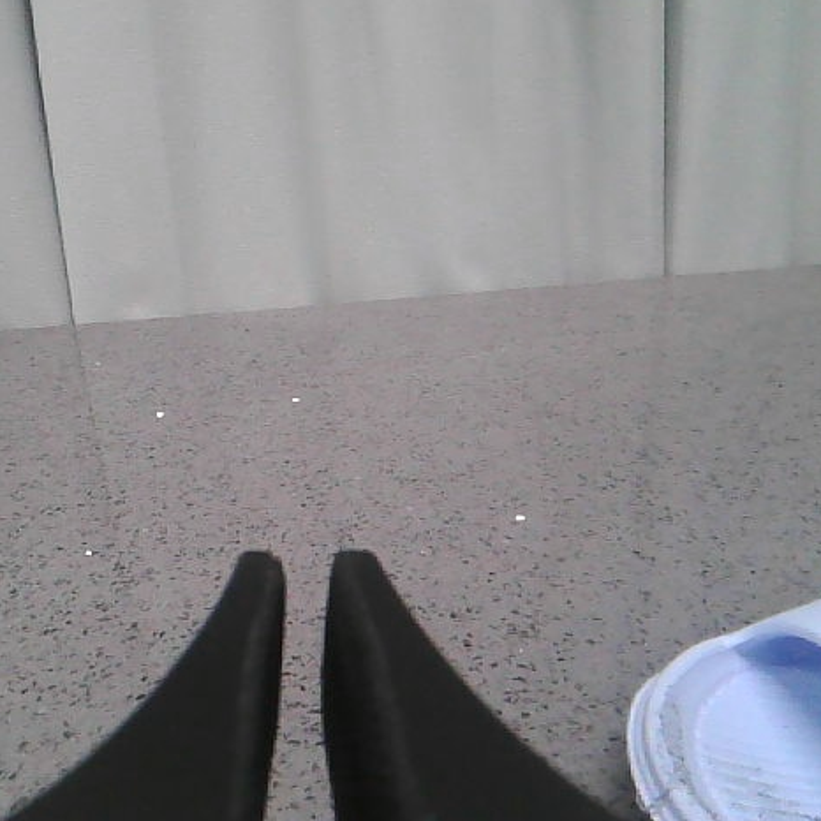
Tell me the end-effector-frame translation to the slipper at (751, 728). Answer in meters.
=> 0.103 m to the right, 0.077 m down, 0.061 m forward
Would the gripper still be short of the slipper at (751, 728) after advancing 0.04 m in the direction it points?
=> yes
